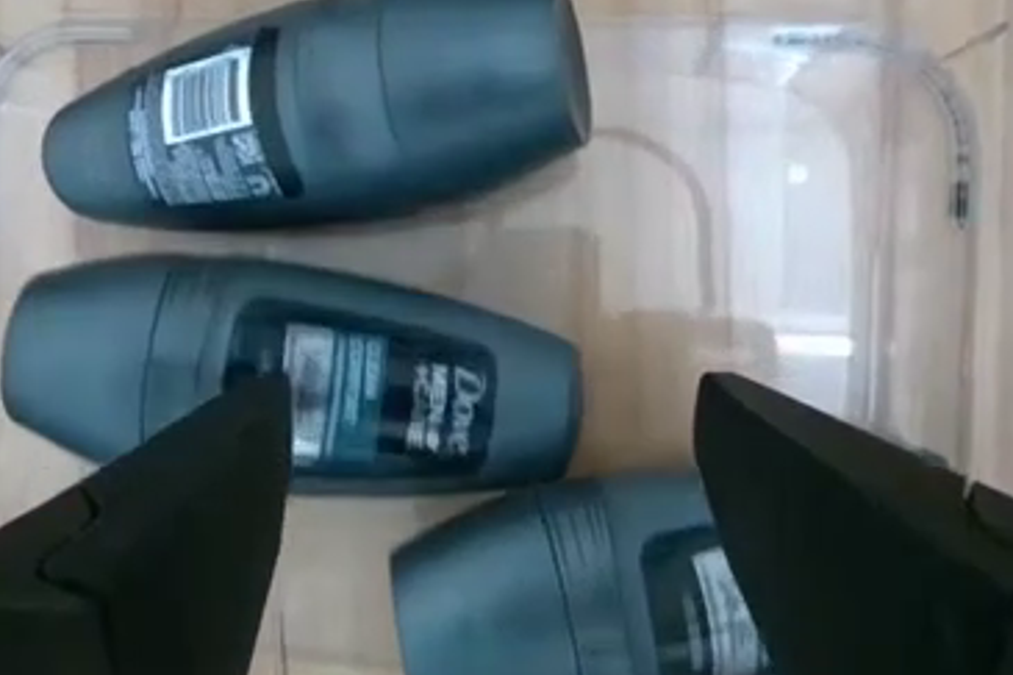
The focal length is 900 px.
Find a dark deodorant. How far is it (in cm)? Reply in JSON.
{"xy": [439, 398], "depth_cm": 16.8}
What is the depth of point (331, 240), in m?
0.204
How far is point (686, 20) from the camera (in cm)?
19.7
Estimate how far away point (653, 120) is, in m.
0.197
